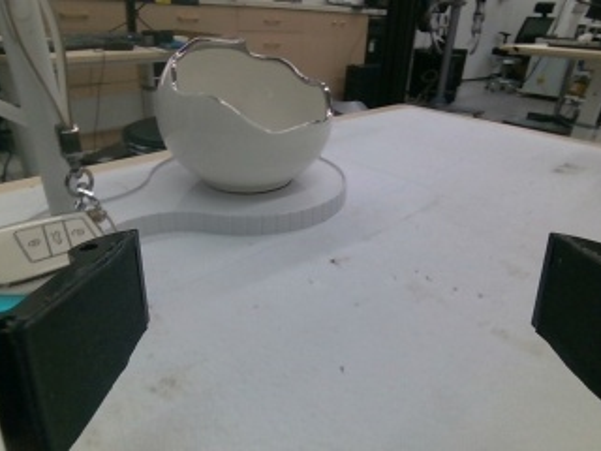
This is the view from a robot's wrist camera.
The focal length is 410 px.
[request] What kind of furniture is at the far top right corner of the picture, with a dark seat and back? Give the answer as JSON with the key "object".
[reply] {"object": "chair"}
[request] How far does the fob at (42, 247) lie from the point of view of this shot?
[reply] Looks like 23.9 cm.
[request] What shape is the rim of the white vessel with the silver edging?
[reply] Its rim is wavy and uneven, rising and dipping as it goes around.
[request] If I'm looking through this camera, how far away is the spot at pixel (230, 145)?
[reply] Approximately 27.5 cm.
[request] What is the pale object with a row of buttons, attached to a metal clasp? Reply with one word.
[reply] Fob
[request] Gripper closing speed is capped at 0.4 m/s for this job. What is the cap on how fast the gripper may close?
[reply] 0.4 m/s
